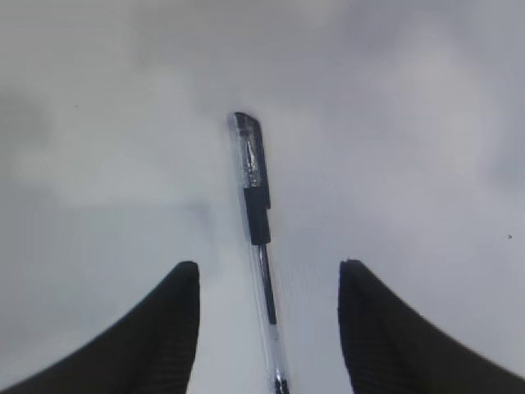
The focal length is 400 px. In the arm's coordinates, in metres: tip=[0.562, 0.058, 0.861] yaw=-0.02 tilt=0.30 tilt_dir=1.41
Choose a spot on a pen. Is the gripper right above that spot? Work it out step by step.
Pen: at (255, 213)
Where the gripper would land: (260, 235)
Gap right in the picture ~ -0.002 m
Gap up in the picture ~ 0.011 m
Picture right, in the arm's axes = (cos(yaw), sin(yaw)) = (cos(-0.02), sin(-0.02)) = (1.000, -0.020)
Picture up, in the arm's axes = (-sin(yaw), cos(yaw)) = (0.020, 1.000)
Move = gap right * picture right + gap up * picture up = -0.002 * (1.000, -0.020) + 0.011 * (0.020, 1.000) = (-0.002, 0.011) m
Goal = tip + move = (0.562, 0.058) + (-0.002, 0.011) = (0.560, 0.069) m
Length of the move = sqrt((-0.002)**2 + 0.011**2) = 0.011 m
Lined up (within 0.02 m)? 0.011 < 0.02, so yes
